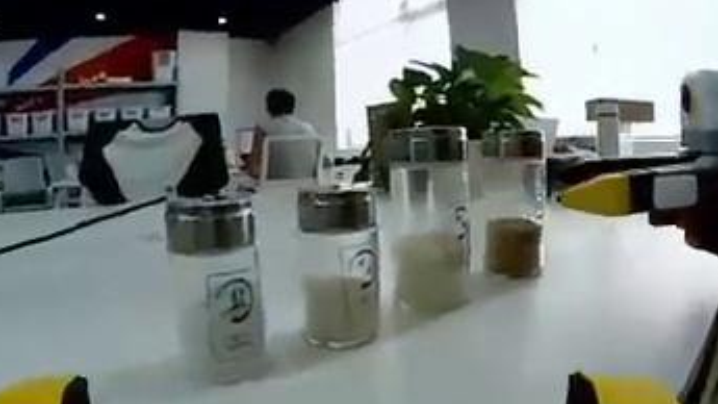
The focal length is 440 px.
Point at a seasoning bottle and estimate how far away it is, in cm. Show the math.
Position in the image: (334, 217)
Endpoints: (336, 185), (343, 345)
Size in the image = √((343 - 336)² + (345 - 185)²) = 160 px
Real size ≈ 8.9 cm
Distance = focal length · real size / size in the image = 440 · 8.9 / 160 = 24.5 cm
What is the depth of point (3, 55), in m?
3.961
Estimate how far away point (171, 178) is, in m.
1.230
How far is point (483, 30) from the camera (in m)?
2.765
